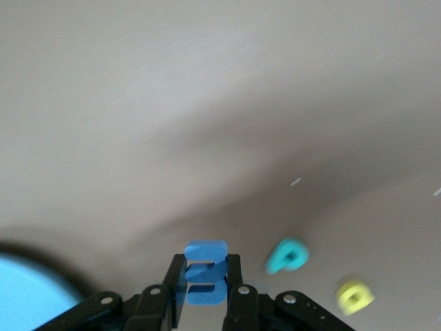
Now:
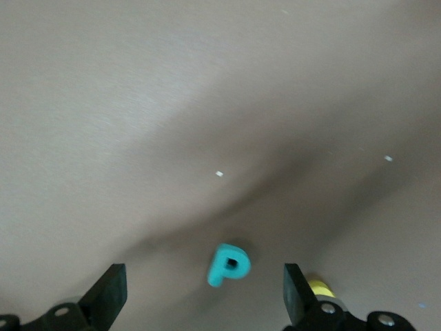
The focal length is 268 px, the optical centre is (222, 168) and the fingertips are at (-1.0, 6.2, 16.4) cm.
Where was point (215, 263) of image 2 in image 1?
[275, 254]
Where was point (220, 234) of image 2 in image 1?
[284, 230]
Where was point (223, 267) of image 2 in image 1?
[282, 258]
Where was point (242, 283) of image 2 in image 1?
[293, 273]
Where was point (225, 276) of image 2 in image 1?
[282, 266]
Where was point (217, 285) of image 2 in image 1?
[274, 272]
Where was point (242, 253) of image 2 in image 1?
[301, 249]
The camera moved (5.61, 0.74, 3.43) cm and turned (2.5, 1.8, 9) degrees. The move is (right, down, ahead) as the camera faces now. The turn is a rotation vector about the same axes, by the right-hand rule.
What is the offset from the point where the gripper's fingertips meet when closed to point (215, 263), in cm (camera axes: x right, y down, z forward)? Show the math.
Match in image 1: (275, 254)
Lens distortion: small
With the camera's turn undone = (275, 254) rotated by (-2.5, -1.8, -9) degrees = (281, 258)
Disparity in x = 281 - 215 = 66 px
Pixels from centre = 281 - 222 = 59 px
Depth = (focal length · move right - pixels from centre · move ahead) / disparity = (268 · 5.61 - 59 · 3.43) / 66 = (1503.48 - 202.37) / 66 = 1301.11 / 66 = 19.7 cm
Right of the camera = (x - centre x) · depth / focal length = (215 - 222) · 19.7 / 268 = -0.5 cm
Down from the camera = (y - centre y) · depth / focal length = (263 - 168) · 19.7 / 268 = 7.0 cm
Offset = (right, down, depth) - fingertips = (-0.5, 7.0, 19.7) - (-1.0, 6.2, 16.4) = (0.5, 0.8, 3.3) cm
Between the fingers? no
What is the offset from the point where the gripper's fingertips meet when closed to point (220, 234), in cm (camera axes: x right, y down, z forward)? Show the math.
Match in image 1: (284, 230)
Lens distortion: small
With the camera's turn undone = (284, 230) rotated by (-2.5, -1.8, -9) degrees = (286, 232)
Disparity in x = 286 - 220 = 66 px
Pixels from centre = 286 - 222 = 64 px
Depth = (focal length · move right - pixels from centre · move ahead) / disparity = (268 · 5.61 - 64 · 3.43) / 66 = (1503.48 - 219.52) / 66 = 1283.96 / 66 = 19.5 cm
Right of the camera = (x - centre x) · depth / focal length = (220 - 222) · 19.5 / 268 = -0.1 cm
Down from the camera = (y - centre y) · depth / focal length = (234 - 168) · 19.5 / 268 = 4.8 cm
Offset = (right, down, depth) - fingertips = (-0.1, 4.8, 19.5) - (-1.0, 6.2, 16.4) = (0.9, -1.4, 3.1) cm
Between the fingers? no
